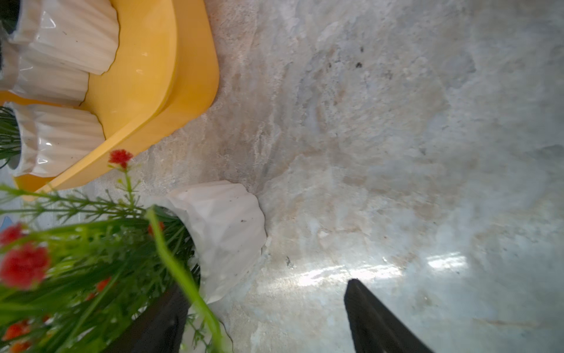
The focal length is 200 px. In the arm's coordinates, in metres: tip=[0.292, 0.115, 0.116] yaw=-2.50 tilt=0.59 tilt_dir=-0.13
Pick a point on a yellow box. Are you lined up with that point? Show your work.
Yellow box: pixel (177, 90)
Spot straight below the gripper: (318, 226)
Gap right in the image ≈ -0.100 m
Gap up in the image ≈ 0.110 m
Image right, in the arm's axes = (cos(yaw), sin(yaw)) = (cos(-2.50), sin(-2.50)) = (-0.801, -0.598)
Image up, in the arm's axes = (-sin(yaw), cos(yaw)) = (0.598, -0.801)
Move = gap right × image right + gap up × image up = -0.100 × (-0.801, -0.598) + 0.110 × (0.598, -0.801) = (0.146, -0.028) m
Target = tip + move = (0.292, 0.115) + (0.146, -0.028) = (0.438, 0.087) m
Distance to move = √(0.146² + (-0.028)²) = 0.149 m
Lined up (within 0.02 m)? 0.149 ≥ 0.02, so no
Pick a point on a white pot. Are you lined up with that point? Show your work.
White pot: pixel (61, 134)
Spot straight below the gripper: (318, 226)
Gap right in the image ≈ -0.318 m
Gap up in the image ≈ 0.089 m
Image right, in the arm's axes = (cos(yaw), sin(yaw)) = (cos(-2.50), sin(-2.50)) = (-0.801, -0.598)
Image up, in the arm's axes = (-sin(yaw), cos(yaw)) = (0.598, -0.801)
Move = gap right × image right + gap up × image up = -0.318 × (-0.801, -0.598) + 0.089 × (0.598, -0.801) = (0.308, 0.119) m
Target = tip + move = (0.292, 0.115) + (0.308, 0.119) = (0.600, 0.234) m
Distance to move = √(0.308² + 0.119²) = 0.330 m
Lined up (within 0.02 m)? 0.330 ≥ 0.02, so no
